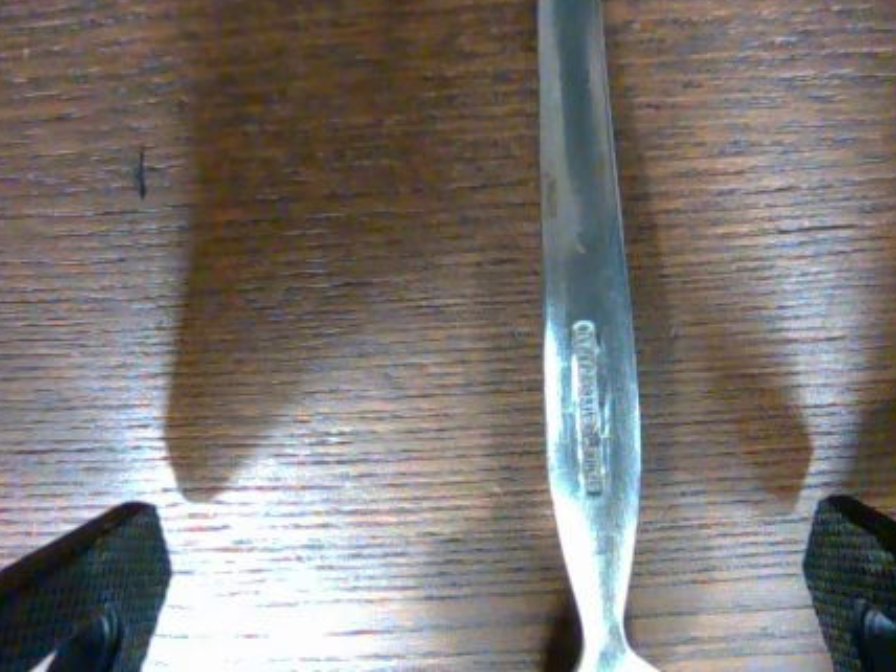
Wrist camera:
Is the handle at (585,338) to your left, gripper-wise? no
